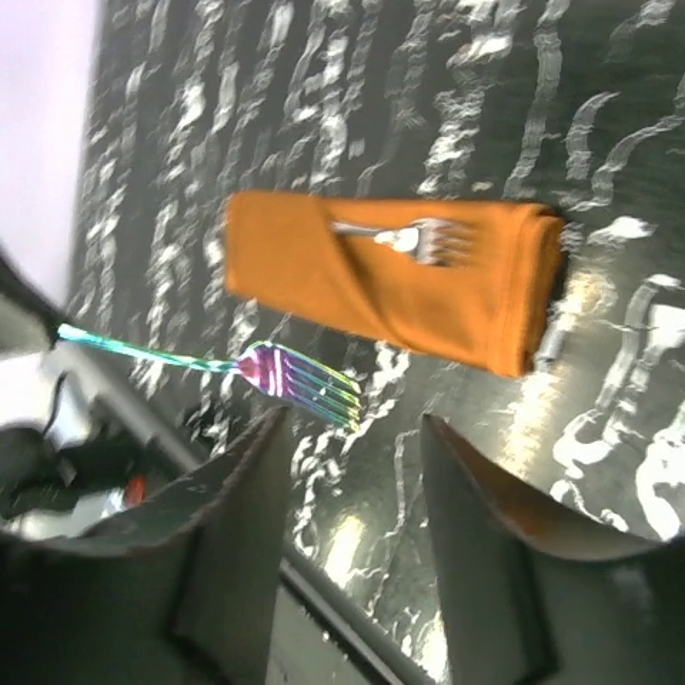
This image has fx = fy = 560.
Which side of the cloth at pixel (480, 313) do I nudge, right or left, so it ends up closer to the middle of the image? right
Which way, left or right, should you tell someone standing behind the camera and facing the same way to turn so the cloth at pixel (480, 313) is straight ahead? right
